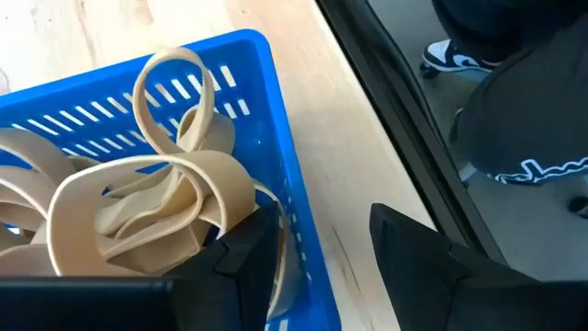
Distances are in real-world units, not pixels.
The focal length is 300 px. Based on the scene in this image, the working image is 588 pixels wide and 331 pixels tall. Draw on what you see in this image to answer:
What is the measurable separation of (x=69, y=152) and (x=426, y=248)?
0.534 feet

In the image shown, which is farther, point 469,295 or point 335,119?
point 335,119

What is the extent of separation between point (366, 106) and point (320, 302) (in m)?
0.11

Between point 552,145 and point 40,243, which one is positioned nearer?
point 40,243

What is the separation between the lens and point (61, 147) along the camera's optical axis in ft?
0.46

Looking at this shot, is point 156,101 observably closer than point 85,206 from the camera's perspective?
No

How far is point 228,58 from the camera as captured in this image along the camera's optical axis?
11.6 cm

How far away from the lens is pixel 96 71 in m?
0.11

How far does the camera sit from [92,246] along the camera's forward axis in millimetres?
102

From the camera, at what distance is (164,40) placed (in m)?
0.18

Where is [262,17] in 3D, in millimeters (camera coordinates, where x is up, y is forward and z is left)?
(90, 179, 20)

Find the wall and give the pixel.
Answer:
[287,216]

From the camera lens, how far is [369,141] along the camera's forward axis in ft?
0.52

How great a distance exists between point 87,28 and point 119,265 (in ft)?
0.53

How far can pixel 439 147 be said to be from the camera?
0.503 feet

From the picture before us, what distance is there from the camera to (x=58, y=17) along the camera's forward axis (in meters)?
0.19

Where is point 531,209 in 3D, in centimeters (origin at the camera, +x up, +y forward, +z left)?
(-12.3, 87.7, -70.1)
